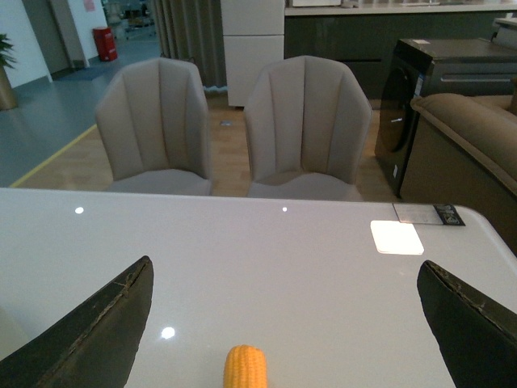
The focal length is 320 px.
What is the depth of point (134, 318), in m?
0.086
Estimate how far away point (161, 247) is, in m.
0.635
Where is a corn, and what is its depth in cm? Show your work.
Position in the image: (245, 365)
Endpoints: (224, 366), (266, 366)
Size in pixels = 266 − 224 = 42 px
True size ≈ 4.7 cm
Distance from the camera = focal length × true size / size in pixels = 320 × 4.7 / 42 = 35.8 cm
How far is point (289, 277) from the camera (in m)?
0.564
